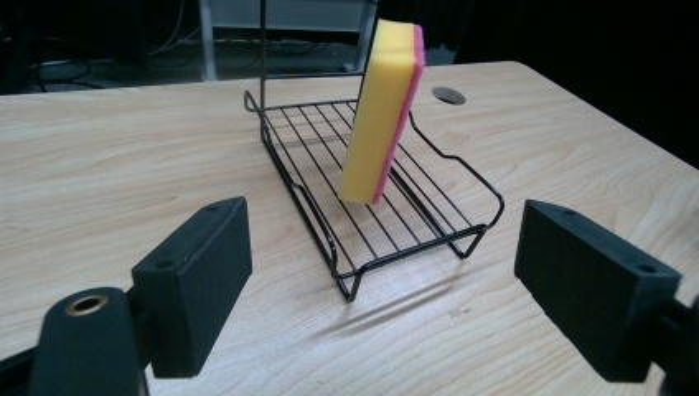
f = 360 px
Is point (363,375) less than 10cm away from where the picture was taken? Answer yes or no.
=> no
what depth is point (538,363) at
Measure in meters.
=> 0.239m
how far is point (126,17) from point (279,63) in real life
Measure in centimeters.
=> 76.8cm
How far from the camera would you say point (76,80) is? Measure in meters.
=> 1.478m
